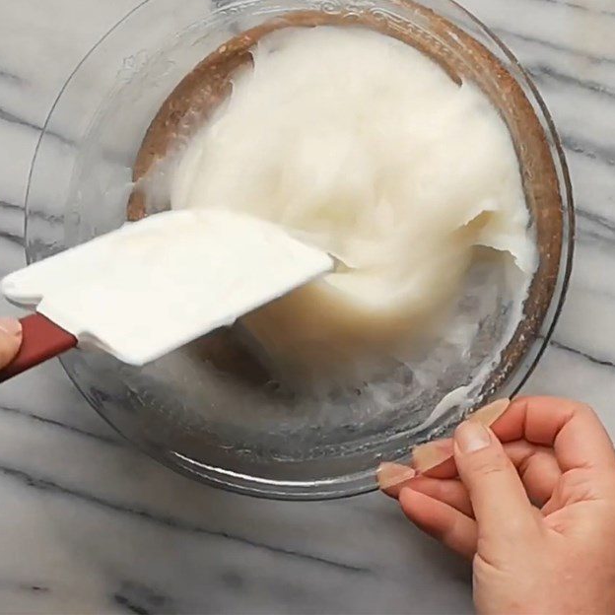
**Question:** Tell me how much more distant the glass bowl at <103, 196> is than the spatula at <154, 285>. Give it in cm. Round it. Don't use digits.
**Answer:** Eleven centimetres

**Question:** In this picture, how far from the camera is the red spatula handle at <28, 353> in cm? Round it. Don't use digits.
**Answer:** Sixty-three centimetres

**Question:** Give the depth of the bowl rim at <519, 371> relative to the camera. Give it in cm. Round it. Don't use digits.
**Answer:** Seventy-five centimetres

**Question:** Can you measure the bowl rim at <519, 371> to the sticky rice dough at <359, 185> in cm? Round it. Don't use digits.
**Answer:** Eleven centimetres

